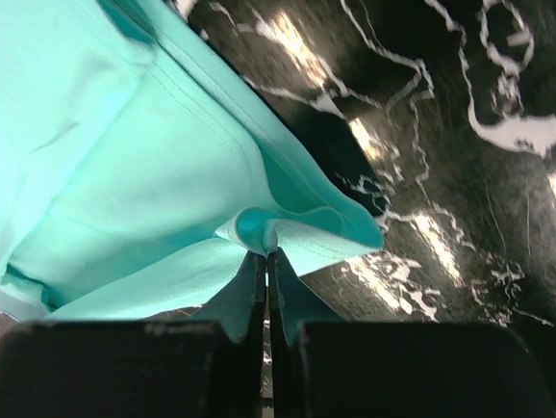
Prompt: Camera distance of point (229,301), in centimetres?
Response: About 8.9cm from the camera.

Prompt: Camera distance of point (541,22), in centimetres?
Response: About 10.6cm from the camera.

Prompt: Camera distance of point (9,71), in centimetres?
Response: About 16.2cm from the camera.

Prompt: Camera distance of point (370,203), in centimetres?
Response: About 17.5cm from the camera.

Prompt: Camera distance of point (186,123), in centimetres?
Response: About 16.3cm from the camera.

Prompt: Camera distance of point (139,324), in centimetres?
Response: About 3.4cm from the camera.

